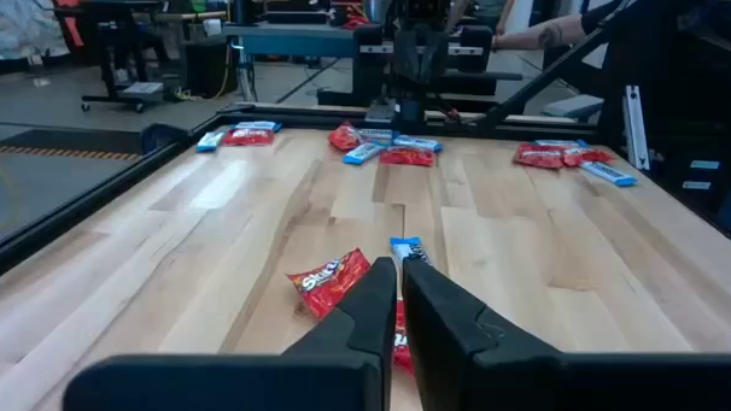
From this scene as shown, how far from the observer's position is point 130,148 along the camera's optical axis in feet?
9.749

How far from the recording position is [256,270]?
14.21 inches

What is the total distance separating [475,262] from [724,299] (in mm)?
212

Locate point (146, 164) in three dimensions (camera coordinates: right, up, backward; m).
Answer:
(-0.310, 0.058, -0.548)

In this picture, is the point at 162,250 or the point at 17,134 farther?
the point at 17,134

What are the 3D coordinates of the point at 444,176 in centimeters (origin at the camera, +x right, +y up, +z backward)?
(11.3, 4.1, -56.0)

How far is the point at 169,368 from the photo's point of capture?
0.035 meters

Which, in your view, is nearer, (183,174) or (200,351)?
(200,351)

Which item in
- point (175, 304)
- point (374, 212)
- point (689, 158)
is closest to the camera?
point (175, 304)

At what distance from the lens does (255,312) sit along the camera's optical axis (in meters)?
0.314

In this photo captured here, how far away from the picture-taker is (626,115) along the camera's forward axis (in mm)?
659

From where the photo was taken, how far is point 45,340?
28.3cm

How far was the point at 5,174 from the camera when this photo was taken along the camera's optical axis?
8.325 ft

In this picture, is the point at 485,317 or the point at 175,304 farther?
the point at 175,304

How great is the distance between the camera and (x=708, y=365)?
0.115ft

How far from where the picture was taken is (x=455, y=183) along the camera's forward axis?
0.540m

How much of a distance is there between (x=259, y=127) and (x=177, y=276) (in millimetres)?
418

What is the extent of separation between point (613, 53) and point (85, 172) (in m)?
3.009

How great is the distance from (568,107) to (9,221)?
2.642 m

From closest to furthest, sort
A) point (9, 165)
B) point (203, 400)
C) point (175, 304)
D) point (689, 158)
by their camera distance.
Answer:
point (203, 400) → point (175, 304) → point (689, 158) → point (9, 165)

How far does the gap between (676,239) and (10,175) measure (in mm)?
3403

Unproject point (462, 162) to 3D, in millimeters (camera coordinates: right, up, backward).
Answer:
(151, 67, -608)

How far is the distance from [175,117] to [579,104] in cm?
363.7
